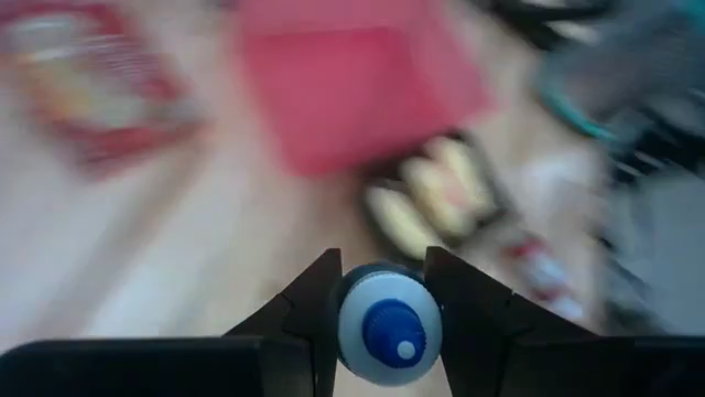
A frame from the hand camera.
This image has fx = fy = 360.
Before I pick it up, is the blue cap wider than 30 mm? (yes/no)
No.
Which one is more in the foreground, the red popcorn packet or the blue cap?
The blue cap.
